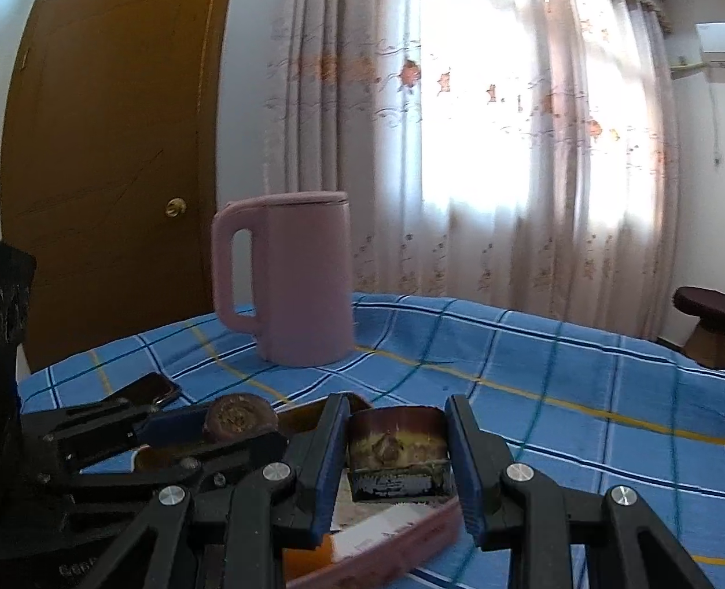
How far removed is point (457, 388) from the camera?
37.7 cm

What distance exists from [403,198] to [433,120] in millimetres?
291

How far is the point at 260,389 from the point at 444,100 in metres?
1.083

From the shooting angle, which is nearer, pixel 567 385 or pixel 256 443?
pixel 256 443

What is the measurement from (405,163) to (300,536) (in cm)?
111.9

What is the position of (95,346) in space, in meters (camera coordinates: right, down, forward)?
(-0.859, 0.149, 0.888)

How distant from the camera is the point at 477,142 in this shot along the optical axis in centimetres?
114.1

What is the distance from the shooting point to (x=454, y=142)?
1.112 meters

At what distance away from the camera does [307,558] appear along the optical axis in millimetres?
153

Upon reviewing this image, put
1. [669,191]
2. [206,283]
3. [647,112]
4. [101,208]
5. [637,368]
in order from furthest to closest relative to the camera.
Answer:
[669,191], [647,112], [206,283], [101,208], [637,368]

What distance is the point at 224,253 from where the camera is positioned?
394 millimetres

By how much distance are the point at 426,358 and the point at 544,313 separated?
3.702 feet

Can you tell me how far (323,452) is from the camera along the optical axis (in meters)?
0.087

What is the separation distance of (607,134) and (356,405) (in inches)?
71.67

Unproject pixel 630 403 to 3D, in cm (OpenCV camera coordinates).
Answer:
(27.6, 11.1, 27.7)

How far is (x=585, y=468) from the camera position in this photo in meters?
0.230

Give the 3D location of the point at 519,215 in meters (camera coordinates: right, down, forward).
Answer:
(0.619, -0.322, 1.296)

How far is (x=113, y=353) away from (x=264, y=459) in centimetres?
40.4

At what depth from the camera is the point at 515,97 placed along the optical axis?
1.132 m

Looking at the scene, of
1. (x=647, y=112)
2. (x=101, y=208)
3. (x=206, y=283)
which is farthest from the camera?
(x=647, y=112)

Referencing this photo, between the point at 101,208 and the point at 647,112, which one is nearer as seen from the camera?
the point at 101,208

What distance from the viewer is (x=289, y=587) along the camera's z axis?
12.2 centimetres
